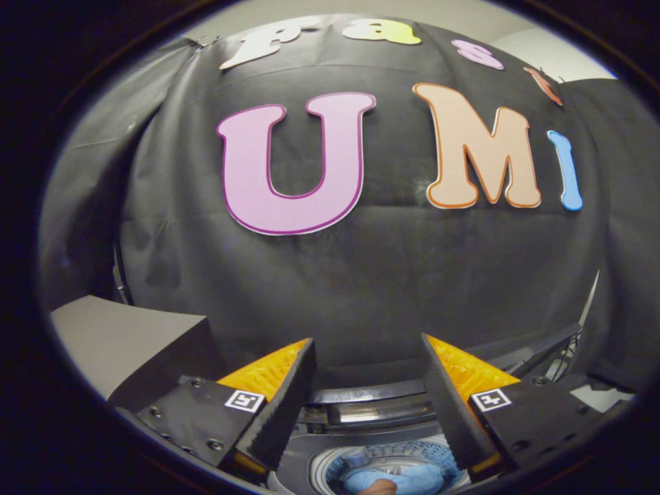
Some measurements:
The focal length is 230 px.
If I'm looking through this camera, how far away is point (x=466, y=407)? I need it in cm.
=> Approximately 5.2 centimeters
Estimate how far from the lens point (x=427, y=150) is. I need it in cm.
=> Approximately 35.3 centimeters
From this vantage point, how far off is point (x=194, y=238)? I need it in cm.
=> Approximately 40.3 centimeters
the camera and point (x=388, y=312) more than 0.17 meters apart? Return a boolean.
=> True
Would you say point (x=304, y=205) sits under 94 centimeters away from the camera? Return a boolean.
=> True
